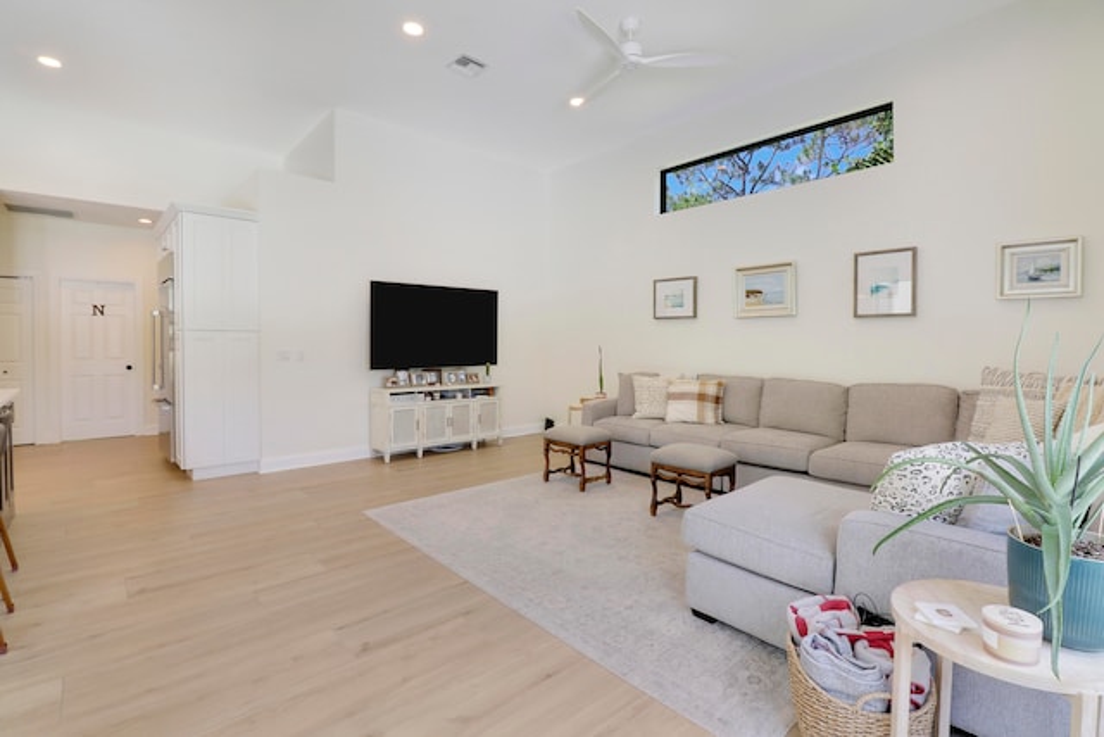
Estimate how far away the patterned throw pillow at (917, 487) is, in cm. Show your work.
Edges: (874, 484), (973, 484)
Actual size ≈ 34.3 cm
Size in pixels = 973 - 874 = 99 px
Focal length ≈ 530 px
Distance from the camera = focal length · actual size / size in pixels = 530 · 34.3 / 99 = 183.6 cm
